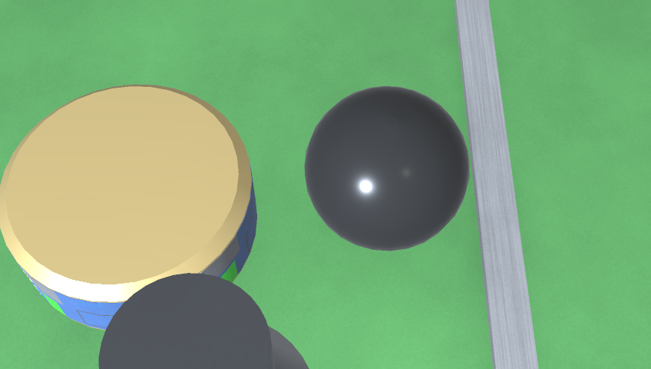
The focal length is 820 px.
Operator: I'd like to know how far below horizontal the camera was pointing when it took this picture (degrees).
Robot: 59
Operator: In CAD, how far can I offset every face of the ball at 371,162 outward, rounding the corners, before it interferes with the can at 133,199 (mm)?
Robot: 18
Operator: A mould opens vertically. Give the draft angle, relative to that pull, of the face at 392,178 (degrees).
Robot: 53
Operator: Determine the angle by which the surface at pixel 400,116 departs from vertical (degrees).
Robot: 81
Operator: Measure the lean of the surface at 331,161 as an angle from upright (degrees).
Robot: 40
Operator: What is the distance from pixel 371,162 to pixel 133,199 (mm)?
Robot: 80
